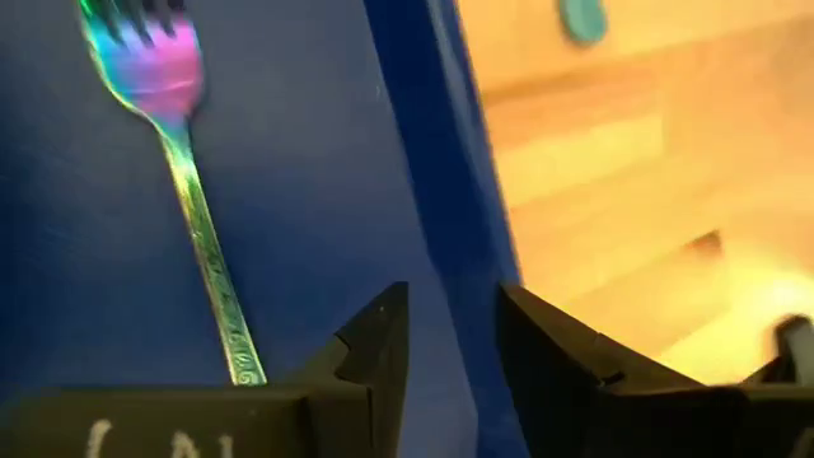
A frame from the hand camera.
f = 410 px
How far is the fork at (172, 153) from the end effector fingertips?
93 millimetres.
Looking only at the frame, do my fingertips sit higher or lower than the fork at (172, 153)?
Lower.
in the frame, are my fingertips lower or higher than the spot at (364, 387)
Higher.
